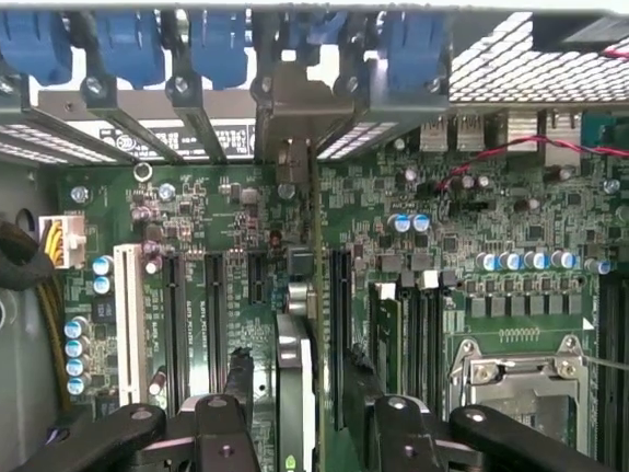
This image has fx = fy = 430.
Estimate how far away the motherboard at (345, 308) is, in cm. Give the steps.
Actual size ≈ 27.2 cm
Edge pixels: (68, 342), (603, 278)
Size in pixels = sqrt((603 - 68)^2 + (342 - 278)^2) = 539 px
Depth = focal length * actual size / size in pixels = 430 * 27.2 / 539 = 21.7 cm
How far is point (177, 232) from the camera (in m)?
0.211
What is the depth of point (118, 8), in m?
0.063
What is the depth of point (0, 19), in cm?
8.5
